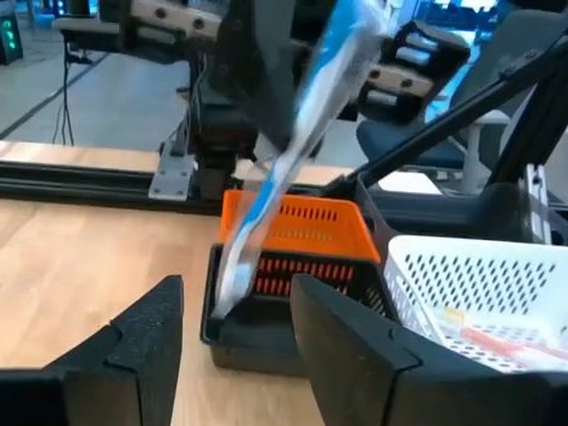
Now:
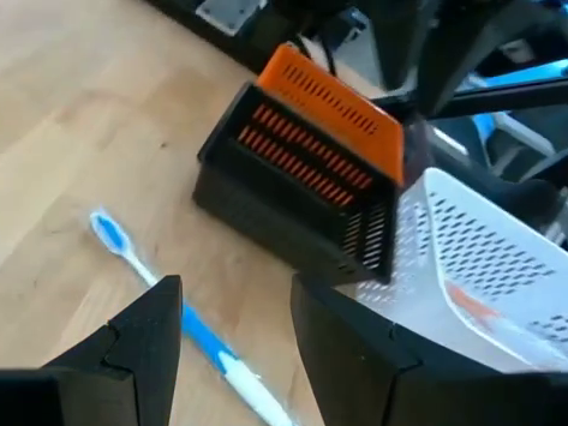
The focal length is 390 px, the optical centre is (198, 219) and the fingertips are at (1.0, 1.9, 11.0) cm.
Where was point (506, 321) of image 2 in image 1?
[533, 351]
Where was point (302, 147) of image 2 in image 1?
[282, 270]
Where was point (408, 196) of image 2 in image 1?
[388, 271]
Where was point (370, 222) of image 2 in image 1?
[372, 305]
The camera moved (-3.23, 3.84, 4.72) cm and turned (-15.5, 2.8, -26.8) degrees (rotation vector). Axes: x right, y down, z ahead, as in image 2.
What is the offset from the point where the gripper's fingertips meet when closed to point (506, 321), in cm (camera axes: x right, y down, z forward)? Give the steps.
In image 1: (533, 351)
Lens distortion: small
Corrected for the turn = (533, 351) rotated by (15.5, -2.8, 26.8) degrees = (413, 355)
Disparity in x = 413 - 506 = -93 px
Pixels from centre = 413 - 198 = 215 px
Depth = (focal length * move right - pixels from centre * move ahead) / disparity = (390 * (-3.23) - 215 * 4.72) / (-93) = (-1259.7 - 1014.8) / (-93) = -2274.5 / (-93) = 24.5 cm
Right of the camera ~ 19.6 cm
Down from the camera ~ 6.4 cm
From the fingertips = (right, down, depth) - fingertips = (19.6, 6.4, 24.5) - (1.0, 1.9, 11.0) = (18.6, 4.5, 13.5) cm
Would closing now pinch that exact spot? no
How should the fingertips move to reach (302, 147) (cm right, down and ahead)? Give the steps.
In image 1: (282, 270)
Lens distortion: small
Corrected for the turn = (282, 270) rotated by (15.5, -2.8, 26.8) degrees = (255, 195)
Disparity in y = 195 - 147 = 48 px
Pixels from centre = 195 - 219 = -24 px
Depth = (focal length * move down - pixels from centre * move ahead) / disparity = (390 * 3.84 - (-24) * 4.72) / 48 = (1497.6 - (-113.28)) / 48 = 1610.88 / 48 = 33.6 cm
Right of the camera = (x - centre x) * depth / focal length = (302 - 198) * 33.6 / 390 = 9.0 cm
Down from the camera = (y - centre y) * depth / focal length = (147 - 219) * 33.6 / 390 = -6.2 cm
From the fingertips = (right, down, depth) - fingertips = (9.0, -6.2, 33.6) - (1.0, 1.9, 11.0) = (8.0, -8.1, 22.6) cm
Would closing now pinch that exact spot? no
